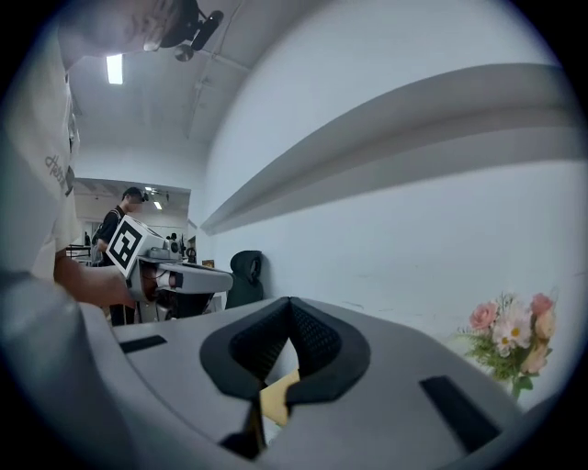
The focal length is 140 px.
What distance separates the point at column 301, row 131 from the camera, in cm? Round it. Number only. 37
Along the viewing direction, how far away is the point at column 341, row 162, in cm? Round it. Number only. 45
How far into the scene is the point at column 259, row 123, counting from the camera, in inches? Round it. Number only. 24
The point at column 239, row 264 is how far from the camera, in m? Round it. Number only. 0.81
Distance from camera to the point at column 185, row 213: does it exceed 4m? yep
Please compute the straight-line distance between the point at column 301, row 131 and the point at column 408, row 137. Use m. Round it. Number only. 0.32
